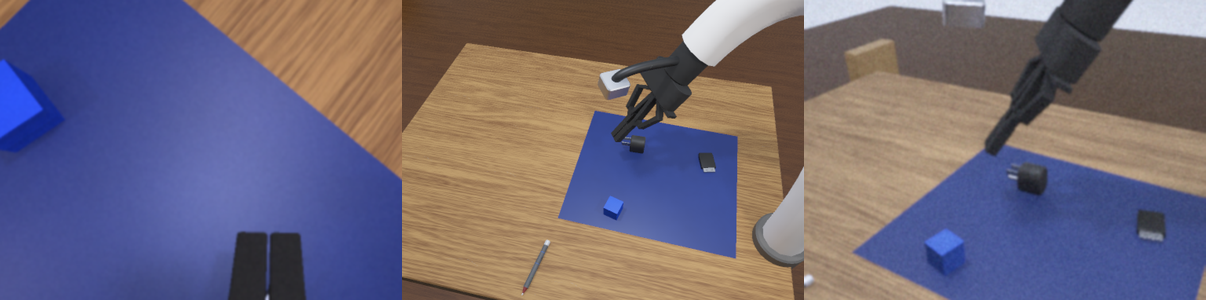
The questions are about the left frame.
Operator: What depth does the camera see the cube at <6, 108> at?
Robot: 7.3 in
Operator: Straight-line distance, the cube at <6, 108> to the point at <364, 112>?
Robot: 6.6 in
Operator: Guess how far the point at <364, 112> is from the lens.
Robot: 8.1 in
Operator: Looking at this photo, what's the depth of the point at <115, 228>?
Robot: 8.1 in
